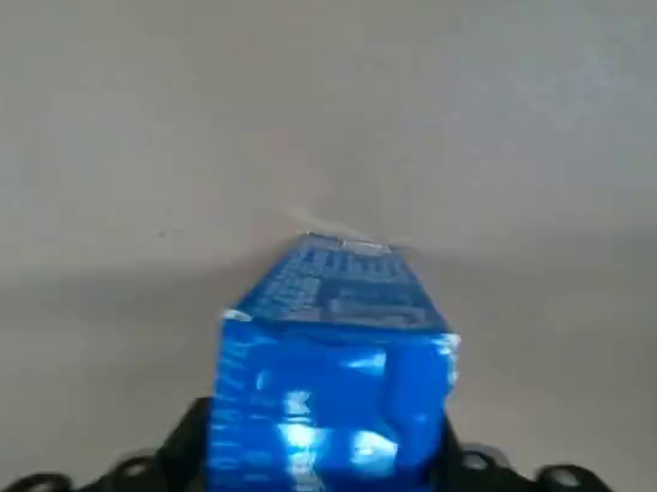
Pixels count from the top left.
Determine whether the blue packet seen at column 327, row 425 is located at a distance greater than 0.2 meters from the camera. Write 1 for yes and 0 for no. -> 0
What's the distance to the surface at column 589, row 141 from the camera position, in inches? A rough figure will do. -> Depth: 10 inches.
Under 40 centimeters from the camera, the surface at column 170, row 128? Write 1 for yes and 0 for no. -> 1
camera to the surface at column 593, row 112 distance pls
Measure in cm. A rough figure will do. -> I'd say 26 centimeters.
